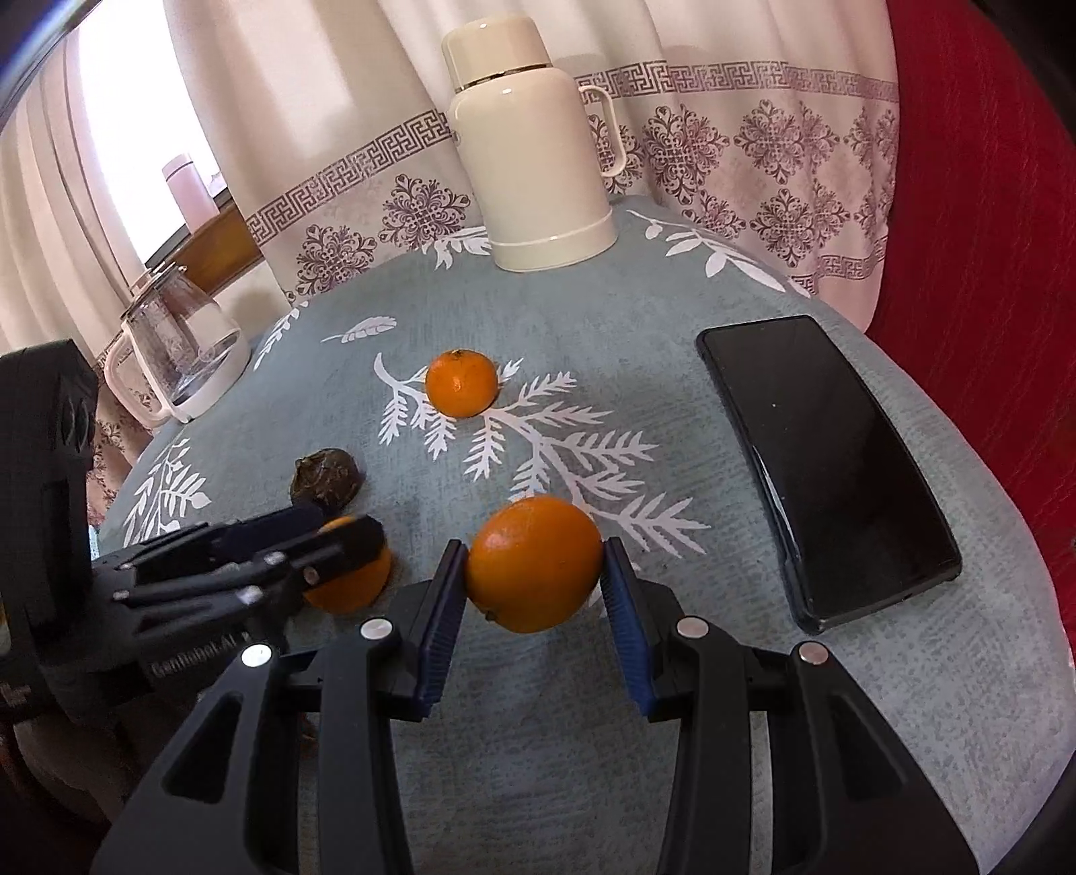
**Question:** In the camera view, which way is the phone from the small round fruit near (x=536, y=554): left or right?
A: right
B: left
**Answer:** A: right

**Question:** From what you can see, is the small round fruit near (x=536, y=554) too wide to fit between fingers opened to 0.93 inches?
A: No
B: Yes
**Answer:** B: Yes

